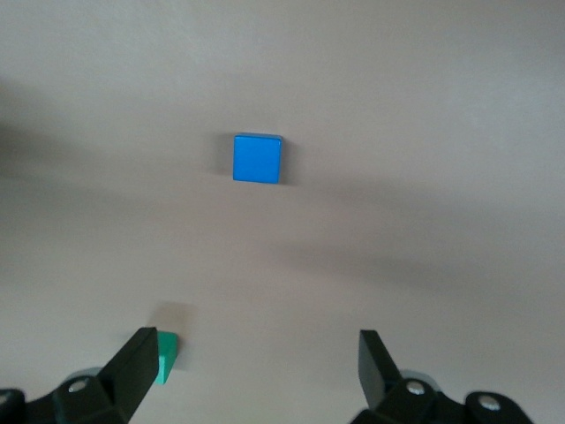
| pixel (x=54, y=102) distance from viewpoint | 39.9 centimeters |
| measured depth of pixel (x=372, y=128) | 40.7 centimeters |
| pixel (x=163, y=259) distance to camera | 46.1 centimeters |
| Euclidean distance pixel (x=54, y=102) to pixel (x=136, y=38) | 12.6 centimeters |
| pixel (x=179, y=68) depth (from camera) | 38.7 centimeters |
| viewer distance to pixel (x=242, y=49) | 38.1 centimeters |
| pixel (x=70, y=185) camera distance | 43.0 centimeters |
